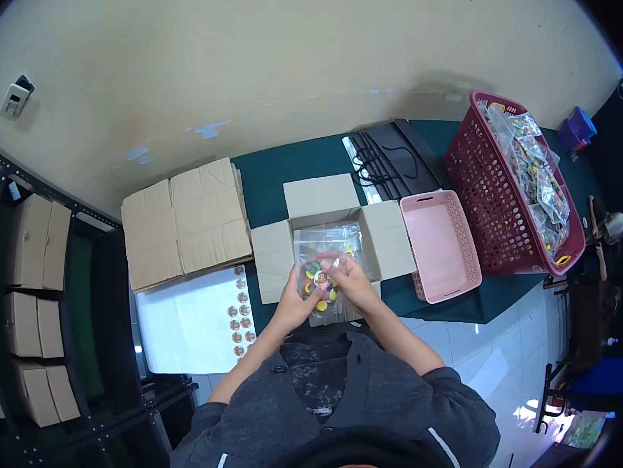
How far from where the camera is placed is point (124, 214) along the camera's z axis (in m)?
0.60

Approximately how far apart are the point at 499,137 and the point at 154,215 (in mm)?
997

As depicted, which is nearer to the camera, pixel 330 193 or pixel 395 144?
pixel 330 193

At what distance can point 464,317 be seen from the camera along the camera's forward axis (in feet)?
2.01

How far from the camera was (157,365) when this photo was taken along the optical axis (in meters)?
0.57

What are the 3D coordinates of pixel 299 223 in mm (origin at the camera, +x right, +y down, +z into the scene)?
(-32, -29, 645)

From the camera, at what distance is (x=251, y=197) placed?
0.75m

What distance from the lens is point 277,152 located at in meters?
0.81

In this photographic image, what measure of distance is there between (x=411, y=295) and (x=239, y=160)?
71.2 centimetres

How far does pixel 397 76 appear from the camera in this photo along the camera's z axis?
0.63 meters

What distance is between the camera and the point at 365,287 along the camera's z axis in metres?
0.41

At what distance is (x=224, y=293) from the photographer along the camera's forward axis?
0.66 metres

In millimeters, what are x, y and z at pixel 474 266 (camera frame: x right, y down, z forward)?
(534, 103, 639)

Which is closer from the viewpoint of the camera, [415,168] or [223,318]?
[223,318]

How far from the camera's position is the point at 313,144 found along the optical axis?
2.672 feet

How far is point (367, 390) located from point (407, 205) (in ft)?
1.87

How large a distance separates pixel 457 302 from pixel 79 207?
4.518 ft

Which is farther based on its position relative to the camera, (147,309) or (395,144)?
(395,144)

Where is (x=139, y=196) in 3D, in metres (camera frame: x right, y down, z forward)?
(-0.547, -0.125, 0.613)

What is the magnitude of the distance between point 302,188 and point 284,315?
355mm

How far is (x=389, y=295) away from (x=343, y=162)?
46.8 centimetres
